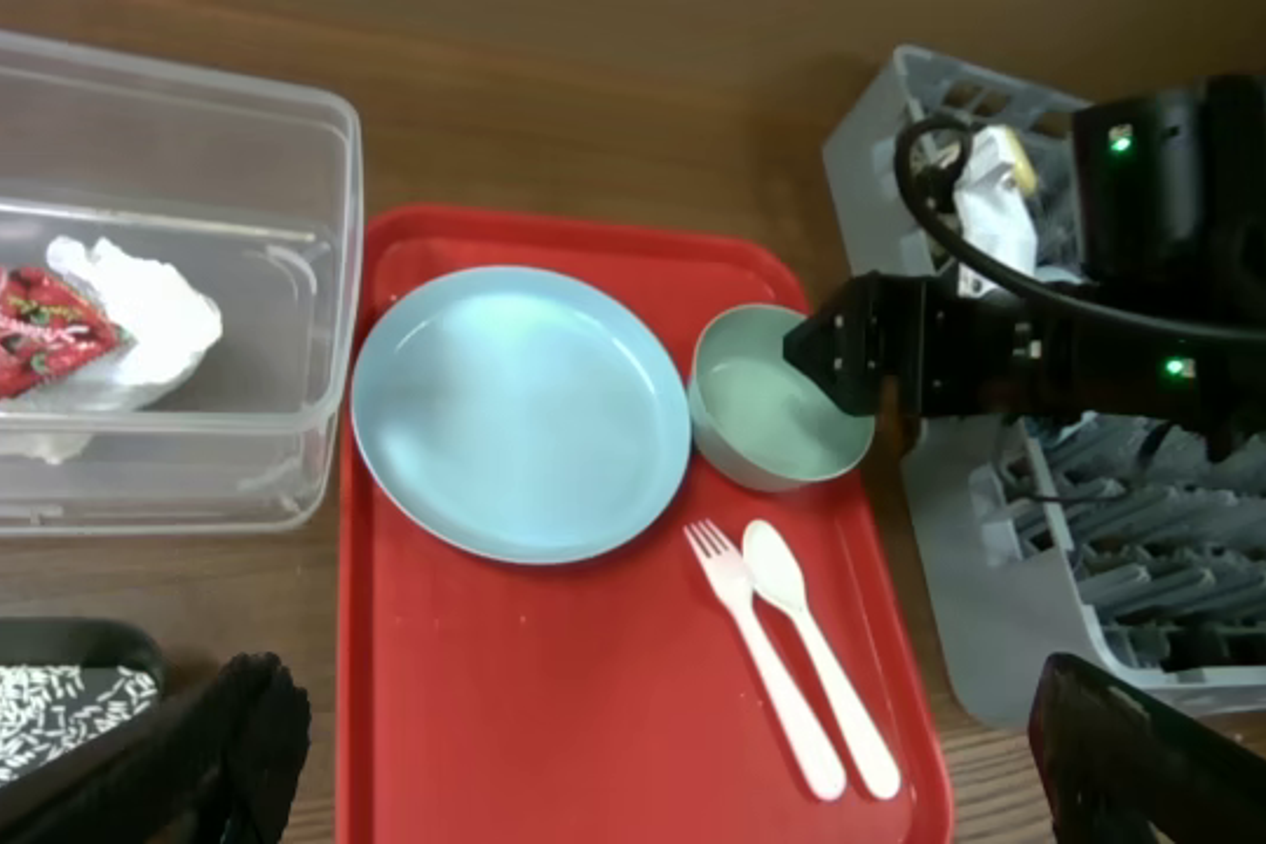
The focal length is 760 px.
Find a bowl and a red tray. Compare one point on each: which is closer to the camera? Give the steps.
Bowl: pixel (779, 441), depth ≈ 48.1 cm
Red tray: pixel (556, 713), depth ≈ 36.2 cm
Comparison: 36.2 < 48.1
Answer: red tray
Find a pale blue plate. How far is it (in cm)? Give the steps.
Location: (519, 409)
Opposite edges: (352, 416), (688, 416)
Apparent span = 688 - 352 = 336 px
Real span ≈ 18.5 cm
Depth = focal length * real span / apparent span = 760 * 18.5 / 336 = 41.8 cm
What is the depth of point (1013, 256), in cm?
35.1
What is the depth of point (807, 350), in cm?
40.8
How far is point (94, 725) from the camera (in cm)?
30.0
